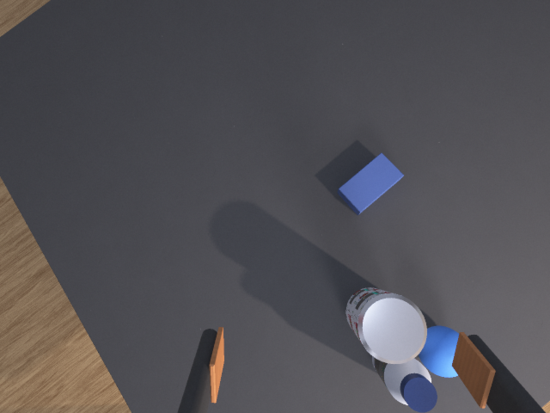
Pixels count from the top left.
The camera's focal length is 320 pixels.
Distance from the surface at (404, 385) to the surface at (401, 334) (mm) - 47 mm
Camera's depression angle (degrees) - 77 degrees
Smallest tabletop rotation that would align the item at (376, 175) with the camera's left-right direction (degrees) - 39 degrees
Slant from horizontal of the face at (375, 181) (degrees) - 0 degrees
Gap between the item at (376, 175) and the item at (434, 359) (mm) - 164 mm
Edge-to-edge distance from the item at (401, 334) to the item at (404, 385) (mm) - 6 mm
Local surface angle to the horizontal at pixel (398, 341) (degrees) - 0 degrees
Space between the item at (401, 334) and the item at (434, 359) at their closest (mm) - 25 mm
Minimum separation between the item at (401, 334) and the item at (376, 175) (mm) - 99 mm
